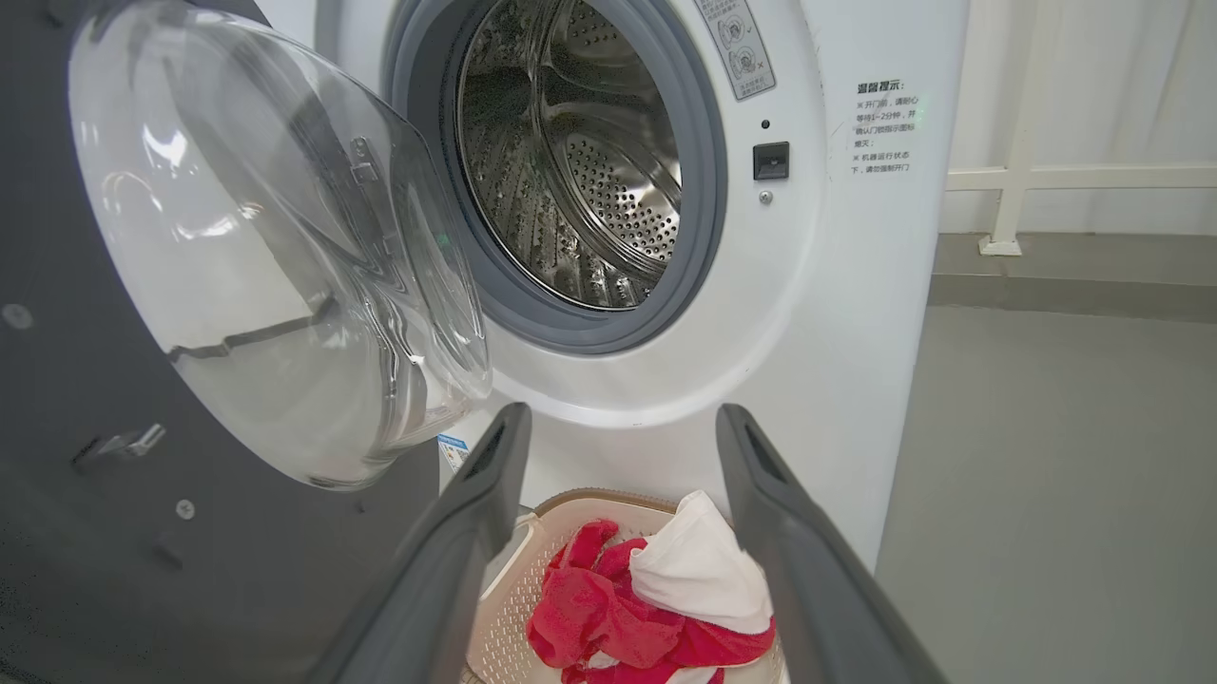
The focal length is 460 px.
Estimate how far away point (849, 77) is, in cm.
24.7
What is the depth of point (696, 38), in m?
0.288
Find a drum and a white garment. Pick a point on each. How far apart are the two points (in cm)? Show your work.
Drum: at (580, 171), depth ~ 81.4 cm
White garment: at (699, 571), depth ~ 44.3 cm
Offset across the image ~ 56.7 cm
Depth offset = 81.4 - 44.3 = 37.1 cm
Distance = sqrt(offset across the image**2 + depth offset**2) = sqrt(56.7**2 + 37.1**2) = 67.8 cm
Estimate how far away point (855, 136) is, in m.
0.260
